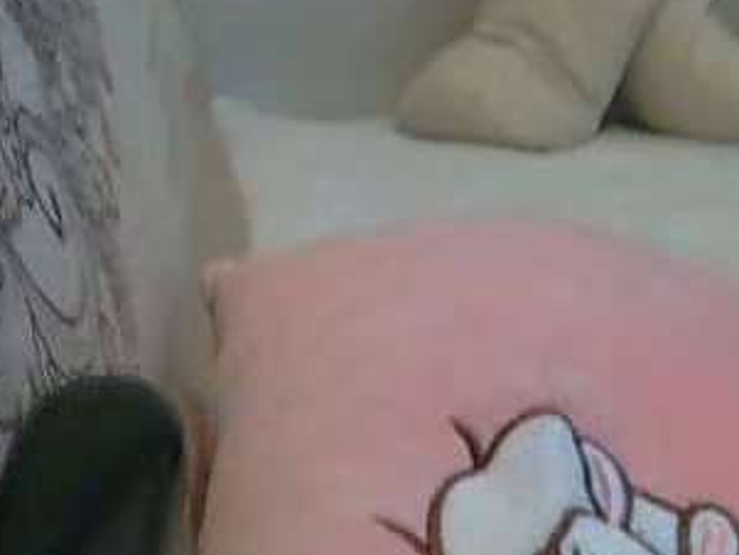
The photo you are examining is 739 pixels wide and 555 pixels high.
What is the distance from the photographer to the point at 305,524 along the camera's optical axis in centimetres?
22.4

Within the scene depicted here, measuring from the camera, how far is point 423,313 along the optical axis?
0.31m

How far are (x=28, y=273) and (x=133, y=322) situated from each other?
0.386ft

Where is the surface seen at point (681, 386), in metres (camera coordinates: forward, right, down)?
(0.283, 0.091, 0.032)

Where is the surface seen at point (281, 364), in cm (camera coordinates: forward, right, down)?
(30.4, -2.6, 2.7)

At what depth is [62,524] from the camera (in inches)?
2.98

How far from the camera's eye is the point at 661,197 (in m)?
0.97

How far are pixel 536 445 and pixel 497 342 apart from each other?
0.175ft

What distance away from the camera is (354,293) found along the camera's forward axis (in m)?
0.34

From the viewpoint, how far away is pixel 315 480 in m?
0.24

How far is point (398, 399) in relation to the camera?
0.871ft

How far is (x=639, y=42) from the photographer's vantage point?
1.22 meters

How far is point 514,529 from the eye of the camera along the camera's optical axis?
0.716 feet

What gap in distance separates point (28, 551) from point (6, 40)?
8.93 inches

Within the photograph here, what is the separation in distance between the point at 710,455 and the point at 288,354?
0.13 metres

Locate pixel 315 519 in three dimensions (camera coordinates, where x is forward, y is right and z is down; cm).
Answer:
(22.5, -1.2, 5.5)

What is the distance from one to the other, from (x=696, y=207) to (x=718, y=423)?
0.72 m
